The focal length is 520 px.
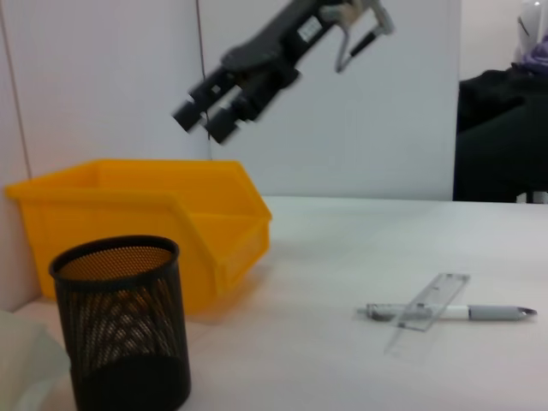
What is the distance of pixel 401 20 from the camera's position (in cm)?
76.3

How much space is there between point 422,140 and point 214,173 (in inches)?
15.15

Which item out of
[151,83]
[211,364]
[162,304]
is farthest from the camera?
[151,83]

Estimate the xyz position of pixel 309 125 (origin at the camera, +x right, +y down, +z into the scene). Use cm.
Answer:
(6.8, -13.3, 84.4)

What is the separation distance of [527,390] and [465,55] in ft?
6.114

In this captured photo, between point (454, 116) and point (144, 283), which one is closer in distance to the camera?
point (144, 283)

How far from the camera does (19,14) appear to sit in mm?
508

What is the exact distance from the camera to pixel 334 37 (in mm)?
795

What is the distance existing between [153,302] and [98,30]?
1.369 ft

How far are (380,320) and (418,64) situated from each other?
1.512ft

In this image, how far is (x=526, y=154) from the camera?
965mm

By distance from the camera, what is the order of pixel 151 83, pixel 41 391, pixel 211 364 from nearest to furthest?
pixel 41 391 < pixel 211 364 < pixel 151 83

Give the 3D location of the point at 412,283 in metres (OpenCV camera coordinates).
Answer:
(0.145, 0.077, 0.525)

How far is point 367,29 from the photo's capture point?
0.780 m

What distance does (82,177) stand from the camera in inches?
23.07

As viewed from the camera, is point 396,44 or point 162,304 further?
point 396,44

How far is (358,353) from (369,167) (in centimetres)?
47.3

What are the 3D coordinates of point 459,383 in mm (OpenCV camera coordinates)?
(133, 122, 366)

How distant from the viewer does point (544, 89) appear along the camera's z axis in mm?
1023

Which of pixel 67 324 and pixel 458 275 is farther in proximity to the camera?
pixel 458 275

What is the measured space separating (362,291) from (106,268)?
0.251 meters

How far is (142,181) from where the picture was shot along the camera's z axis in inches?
23.44

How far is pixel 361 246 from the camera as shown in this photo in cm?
63.5
